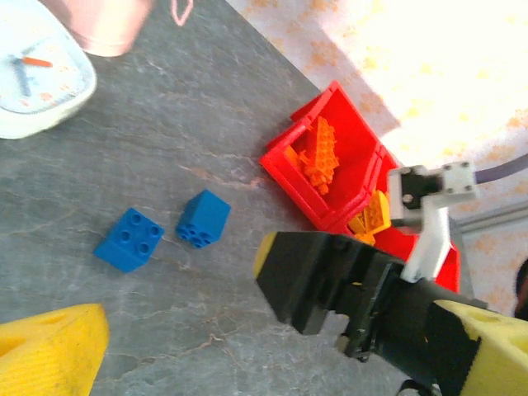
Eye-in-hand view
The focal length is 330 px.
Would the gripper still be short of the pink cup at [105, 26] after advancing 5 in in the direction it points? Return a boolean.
True

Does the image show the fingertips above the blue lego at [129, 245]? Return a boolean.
False.

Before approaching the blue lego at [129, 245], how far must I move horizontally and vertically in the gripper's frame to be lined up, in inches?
Left by 3.8 in / down by 2.3 in.

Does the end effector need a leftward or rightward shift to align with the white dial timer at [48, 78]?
Left.

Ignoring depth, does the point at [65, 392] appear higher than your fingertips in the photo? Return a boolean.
False.

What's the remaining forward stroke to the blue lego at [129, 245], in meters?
0.123 m.

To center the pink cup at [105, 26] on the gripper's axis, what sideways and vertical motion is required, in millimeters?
Left by 144 mm / up by 85 mm.

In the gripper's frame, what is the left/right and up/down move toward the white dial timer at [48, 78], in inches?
Left by 6.5 in / up by 1.9 in.

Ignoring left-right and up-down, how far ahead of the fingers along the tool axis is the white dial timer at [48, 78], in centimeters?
18.6 cm.

